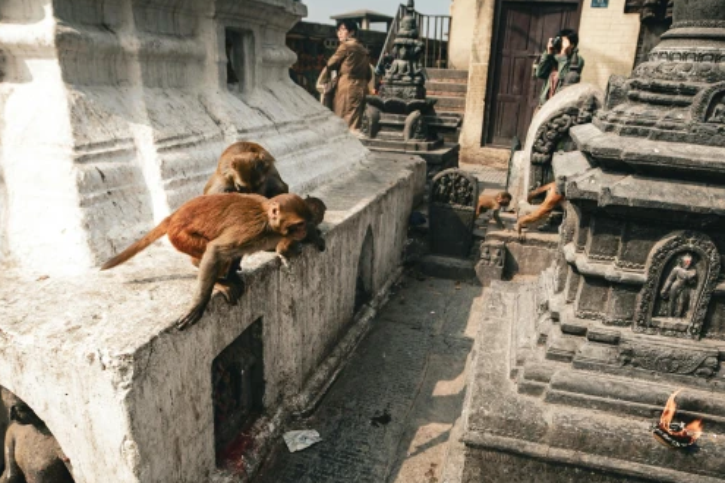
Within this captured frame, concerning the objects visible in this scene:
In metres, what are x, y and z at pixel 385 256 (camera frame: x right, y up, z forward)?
(0.33, -0.22, 7.18)

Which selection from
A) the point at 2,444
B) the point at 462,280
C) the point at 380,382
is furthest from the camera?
the point at 462,280

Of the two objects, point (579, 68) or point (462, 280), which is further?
point (579, 68)

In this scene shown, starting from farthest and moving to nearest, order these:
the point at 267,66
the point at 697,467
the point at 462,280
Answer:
the point at 462,280 > the point at 267,66 > the point at 697,467

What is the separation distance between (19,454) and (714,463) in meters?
4.29

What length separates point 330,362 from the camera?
531cm

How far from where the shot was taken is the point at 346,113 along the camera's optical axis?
41.7 ft

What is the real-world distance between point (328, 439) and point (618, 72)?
12.5 metres

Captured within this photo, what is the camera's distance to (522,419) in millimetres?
3304

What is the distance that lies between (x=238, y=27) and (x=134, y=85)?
1621mm

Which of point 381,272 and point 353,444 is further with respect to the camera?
point 381,272

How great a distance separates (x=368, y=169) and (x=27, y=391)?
215 inches

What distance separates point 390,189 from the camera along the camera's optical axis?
22.1ft

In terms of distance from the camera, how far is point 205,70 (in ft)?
17.9

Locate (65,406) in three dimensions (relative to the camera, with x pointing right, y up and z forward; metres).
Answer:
(-1.57, -0.88, 2.82)

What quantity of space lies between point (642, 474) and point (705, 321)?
3.50 feet

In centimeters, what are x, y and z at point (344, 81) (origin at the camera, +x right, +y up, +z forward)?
(-39, 372, 1271)

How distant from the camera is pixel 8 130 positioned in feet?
13.2

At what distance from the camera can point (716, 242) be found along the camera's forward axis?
322cm

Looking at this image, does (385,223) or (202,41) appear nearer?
(202,41)

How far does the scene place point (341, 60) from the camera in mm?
12707

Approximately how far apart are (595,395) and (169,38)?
4528 millimetres

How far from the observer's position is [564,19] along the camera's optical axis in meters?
13.6
